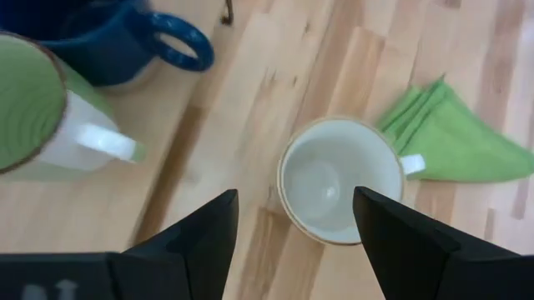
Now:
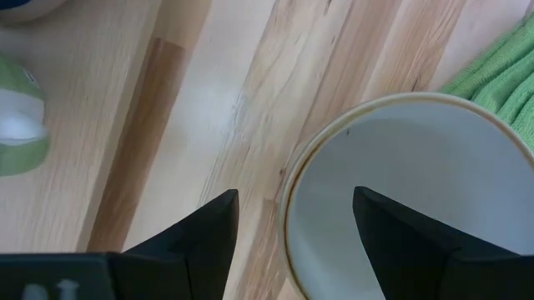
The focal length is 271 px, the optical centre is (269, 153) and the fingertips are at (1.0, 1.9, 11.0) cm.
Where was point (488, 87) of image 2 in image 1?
[392, 126]
